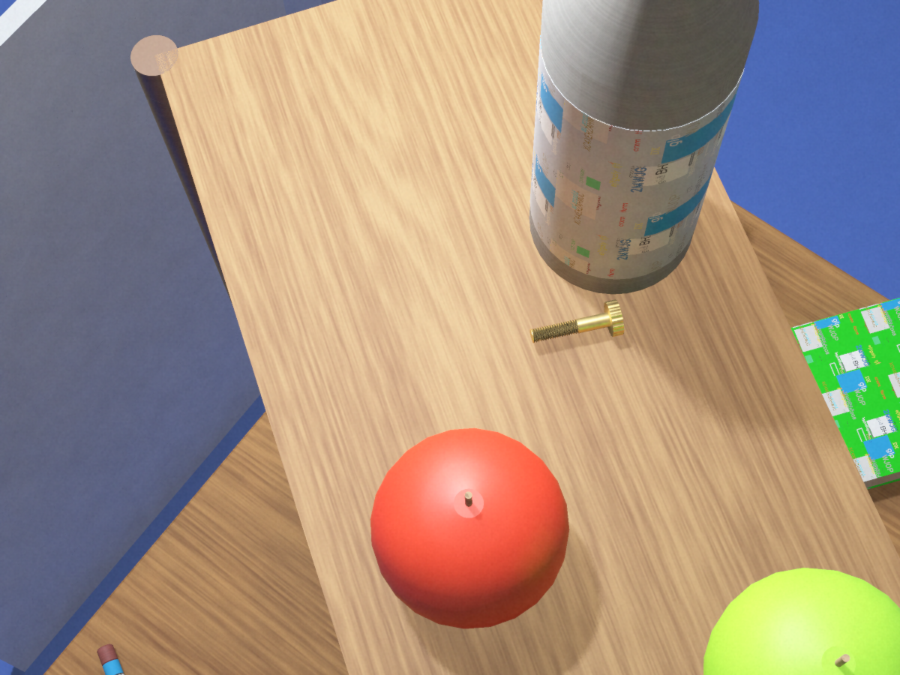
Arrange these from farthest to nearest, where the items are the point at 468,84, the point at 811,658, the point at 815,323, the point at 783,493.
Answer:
the point at 815,323
the point at 468,84
the point at 783,493
the point at 811,658

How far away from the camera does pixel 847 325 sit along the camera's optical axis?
45.26 inches

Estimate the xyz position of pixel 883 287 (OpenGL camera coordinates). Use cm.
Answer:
(67.7, 7.8, -222.8)

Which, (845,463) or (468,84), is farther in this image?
(468,84)

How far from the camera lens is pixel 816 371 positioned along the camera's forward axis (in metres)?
1.136

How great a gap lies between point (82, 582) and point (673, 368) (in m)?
1.610

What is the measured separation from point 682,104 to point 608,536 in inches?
6.99

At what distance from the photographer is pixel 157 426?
1921 mm

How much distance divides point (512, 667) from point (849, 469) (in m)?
0.151

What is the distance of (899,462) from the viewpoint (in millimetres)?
1106

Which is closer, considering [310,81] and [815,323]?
[310,81]

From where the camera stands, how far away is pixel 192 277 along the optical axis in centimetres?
174.1

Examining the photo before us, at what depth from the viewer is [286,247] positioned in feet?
1.942

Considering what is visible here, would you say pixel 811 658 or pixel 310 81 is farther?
pixel 310 81

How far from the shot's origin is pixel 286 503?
1.140 metres

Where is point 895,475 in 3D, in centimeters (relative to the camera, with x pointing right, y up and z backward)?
(35.0, -10.9, -112.1)

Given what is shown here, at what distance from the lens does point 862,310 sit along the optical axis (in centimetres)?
115.4

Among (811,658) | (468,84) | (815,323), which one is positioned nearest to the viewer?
(811,658)

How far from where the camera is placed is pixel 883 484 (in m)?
1.134

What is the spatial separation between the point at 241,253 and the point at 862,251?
181.9 cm

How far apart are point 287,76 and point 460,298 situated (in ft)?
0.427

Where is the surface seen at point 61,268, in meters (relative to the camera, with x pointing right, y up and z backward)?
(-0.399, 0.071, -1.467)
